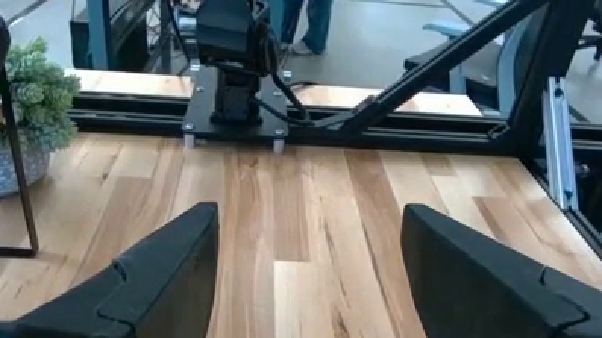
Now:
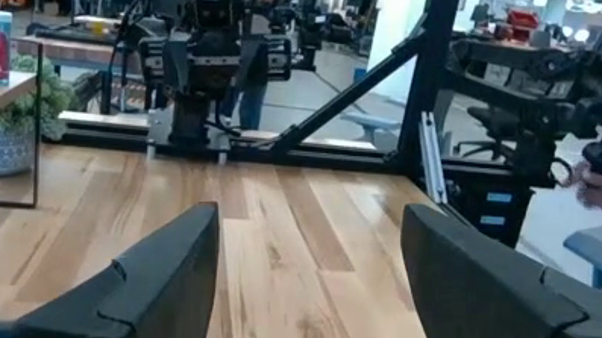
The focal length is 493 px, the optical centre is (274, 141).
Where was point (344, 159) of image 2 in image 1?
[437, 139]
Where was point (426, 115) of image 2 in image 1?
[555, 82]
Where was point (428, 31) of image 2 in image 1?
out of view
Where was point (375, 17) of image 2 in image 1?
out of view
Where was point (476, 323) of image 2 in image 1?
on the gripper
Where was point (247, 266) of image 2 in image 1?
out of view
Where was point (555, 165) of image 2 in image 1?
out of view
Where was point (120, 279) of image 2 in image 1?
on the gripper
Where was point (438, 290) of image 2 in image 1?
on the gripper
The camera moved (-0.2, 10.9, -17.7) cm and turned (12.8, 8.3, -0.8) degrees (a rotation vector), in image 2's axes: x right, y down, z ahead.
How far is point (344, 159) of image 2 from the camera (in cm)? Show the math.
Same point in image 1: (437, 139)
Lens distortion: small
Without the rotation = (437, 139) rotated by (-12.8, -8.3, 0.8) degrees = (363, 251)
Shift in y = 251 − 159 = 92 px
Pixels from centre = 251 − 141 = 110 px
Depth = (focal length × move down − pixels from centre × move ahead) / shift = (493 × 10.9 − 110 × (-17.7)) / 92 = (5373.7 − (-1947)) / 92 = 7320.7 / 92 = 79.6 cm
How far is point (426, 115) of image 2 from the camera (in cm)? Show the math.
Same point in image 1: (555, 82)
Lens distortion: small
Without the rotation = (555, 82) rotated by (-12.8, -8.3, 0.8) degrees = (467, 196)
Shift in y = 196 − 115 = 81 px
Pixels from centre = 196 − 141 = 55 px
Depth = (focal length × move down − pixels from centre × move ahead) / shift = (493 × 10.9 − 55 × (-17.7)) / 81 = (5373.7 − (-973.5)) / 81 = 6347.2 / 81 = 78.4 cm
